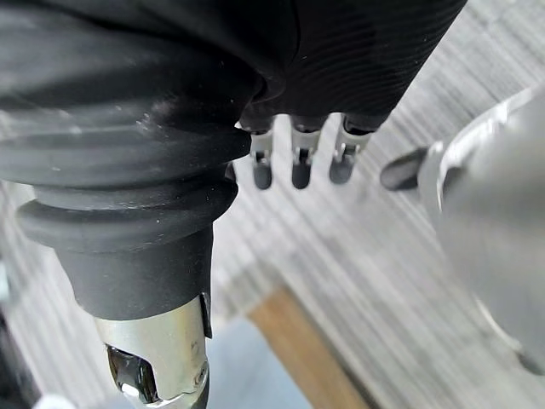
Q1. What margin of depth does the spot at (370, 166) have over the spot at (404, 20), in millimeters?
A1. 491 mm

Q2. I'm trying to figure out if the spot at (116, 249) or the spot at (387, 262) is closer to the camera. Which?
A2. The spot at (116, 249)

Q3. Who's closer to the camera, the spot at (42, 132) or the spot at (347, 264)?
A3. The spot at (42, 132)

Q4. Measure the straight-line distance from the spot at (404, 20) to the spot at (352, 43). Give it in millimeters.
A4. 13 mm

Q5. Please report the distance between the lens and the spot at (352, 43). Give it in millimeters.
A5. 66 mm

